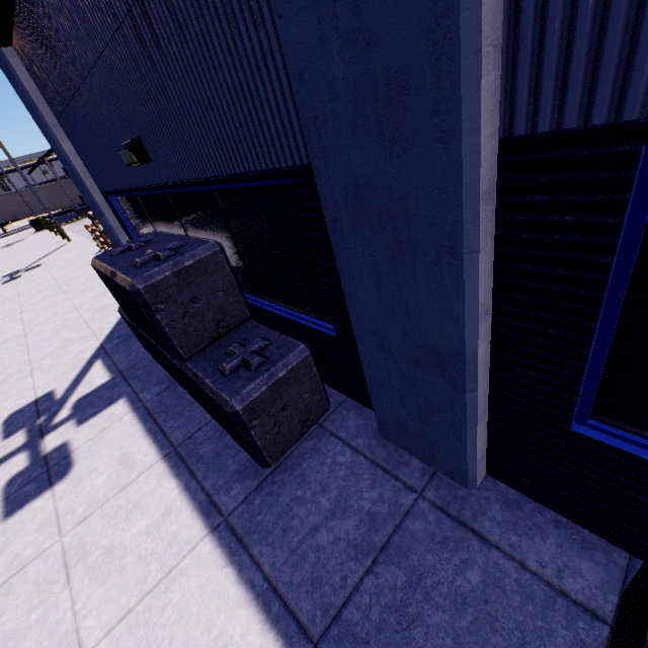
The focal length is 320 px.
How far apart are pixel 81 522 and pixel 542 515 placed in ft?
13.9

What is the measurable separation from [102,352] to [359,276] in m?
6.29

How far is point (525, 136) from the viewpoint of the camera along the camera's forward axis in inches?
50.6

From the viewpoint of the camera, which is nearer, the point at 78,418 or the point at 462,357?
the point at 462,357

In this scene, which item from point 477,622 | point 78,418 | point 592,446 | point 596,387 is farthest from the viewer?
point 78,418

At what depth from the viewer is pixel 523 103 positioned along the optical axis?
124 cm

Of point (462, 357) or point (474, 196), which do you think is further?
point (462, 357)

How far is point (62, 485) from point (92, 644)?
1981 mm

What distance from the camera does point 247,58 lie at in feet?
6.77

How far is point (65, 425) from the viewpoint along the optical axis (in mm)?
4738

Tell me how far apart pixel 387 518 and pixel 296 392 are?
1329mm

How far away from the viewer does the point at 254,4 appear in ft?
5.96

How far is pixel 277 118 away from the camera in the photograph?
7.11ft

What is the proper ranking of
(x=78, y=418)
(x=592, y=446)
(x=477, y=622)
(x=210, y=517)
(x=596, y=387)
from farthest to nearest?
1. (x=78, y=418)
2. (x=210, y=517)
3. (x=477, y=622)
4. (x=592, y=446)
5. (x=596, y=387)

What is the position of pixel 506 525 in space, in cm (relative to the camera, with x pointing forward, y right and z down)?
(239, 135, 149)

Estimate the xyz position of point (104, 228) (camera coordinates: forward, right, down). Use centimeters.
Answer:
(764, -517, -226)

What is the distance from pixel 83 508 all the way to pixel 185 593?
174 cm

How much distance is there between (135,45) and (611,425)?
460 centimetres

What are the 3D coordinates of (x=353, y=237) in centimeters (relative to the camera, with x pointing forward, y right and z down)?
(197, 18, -53)

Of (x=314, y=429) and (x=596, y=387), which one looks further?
(x=314, y=429)

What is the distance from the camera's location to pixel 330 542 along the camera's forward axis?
2596mm

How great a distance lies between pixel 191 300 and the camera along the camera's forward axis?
327cm

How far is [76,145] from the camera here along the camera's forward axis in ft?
20.2
